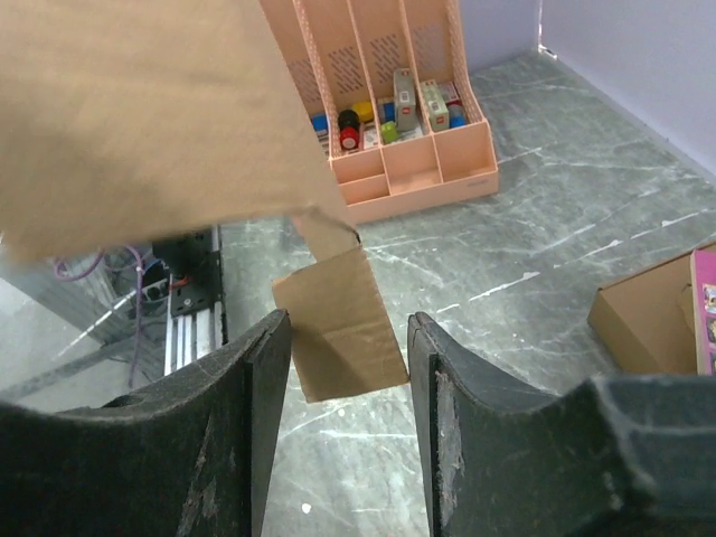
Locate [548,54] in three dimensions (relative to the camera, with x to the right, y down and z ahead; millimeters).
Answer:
(370, -428, 884)

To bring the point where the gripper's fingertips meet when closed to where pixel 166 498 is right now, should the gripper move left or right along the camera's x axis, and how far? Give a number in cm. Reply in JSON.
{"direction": "left", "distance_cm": 2.5}

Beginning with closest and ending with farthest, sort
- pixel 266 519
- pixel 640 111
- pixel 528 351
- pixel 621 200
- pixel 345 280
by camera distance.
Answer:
pixel 345 280 → pixel 266 519 → pixel 528 351 → pixel 621 200 → pixel 640 111

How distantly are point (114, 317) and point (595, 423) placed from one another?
3.628ft

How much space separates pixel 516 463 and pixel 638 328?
46.1cm

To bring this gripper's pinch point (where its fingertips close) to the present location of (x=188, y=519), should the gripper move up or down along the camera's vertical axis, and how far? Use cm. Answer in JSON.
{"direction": "down", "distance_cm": 2.5}

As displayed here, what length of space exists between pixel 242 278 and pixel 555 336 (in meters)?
0.462

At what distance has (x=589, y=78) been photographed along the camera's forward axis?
79.9cm

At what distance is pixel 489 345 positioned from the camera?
528 millimetres

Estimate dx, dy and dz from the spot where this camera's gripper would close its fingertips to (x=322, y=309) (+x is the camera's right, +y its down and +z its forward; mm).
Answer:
(-12, -2, 4)

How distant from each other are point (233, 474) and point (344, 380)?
6.9 centimetres

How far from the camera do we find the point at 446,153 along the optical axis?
68.2 centimetres

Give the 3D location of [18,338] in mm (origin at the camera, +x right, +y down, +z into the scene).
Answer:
(-746, 157, 932)

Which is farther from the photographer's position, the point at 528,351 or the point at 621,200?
the point at 621,200

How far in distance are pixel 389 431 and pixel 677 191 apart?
1.663 ft

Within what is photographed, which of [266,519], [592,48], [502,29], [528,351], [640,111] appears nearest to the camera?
[266,519]

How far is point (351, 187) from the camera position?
0.682 metres

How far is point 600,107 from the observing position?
29.37 inches

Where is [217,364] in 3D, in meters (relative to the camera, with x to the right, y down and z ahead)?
(-0.033, 0.022, 0.097)

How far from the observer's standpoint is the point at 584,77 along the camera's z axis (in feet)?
2.648

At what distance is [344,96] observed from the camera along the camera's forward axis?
861 millimetres

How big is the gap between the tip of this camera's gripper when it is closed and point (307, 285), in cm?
2.1

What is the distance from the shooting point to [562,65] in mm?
848

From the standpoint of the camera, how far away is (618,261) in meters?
0.557

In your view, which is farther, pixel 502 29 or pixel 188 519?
pixel 502 29

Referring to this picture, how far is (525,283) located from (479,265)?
2.58 inches

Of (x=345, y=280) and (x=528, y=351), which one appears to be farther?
(x=528, y=351)
